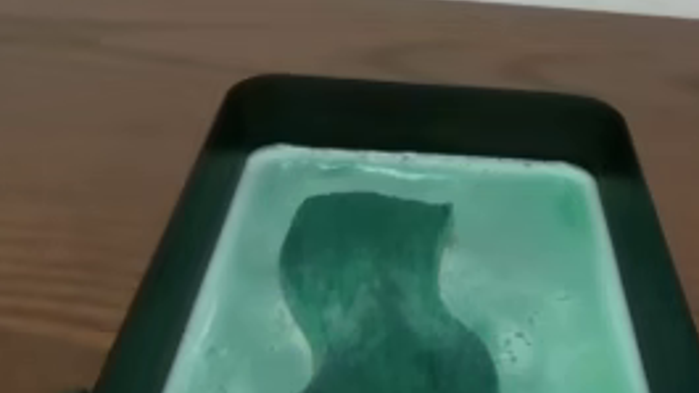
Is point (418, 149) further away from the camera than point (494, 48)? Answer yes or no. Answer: No
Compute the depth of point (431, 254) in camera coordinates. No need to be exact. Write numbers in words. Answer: Three hundred thirty-eight millimetres
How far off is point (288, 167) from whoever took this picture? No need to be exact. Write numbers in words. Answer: Four hundred twenty millimetres
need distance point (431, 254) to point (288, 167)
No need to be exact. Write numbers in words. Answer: One hundred nine millimetres
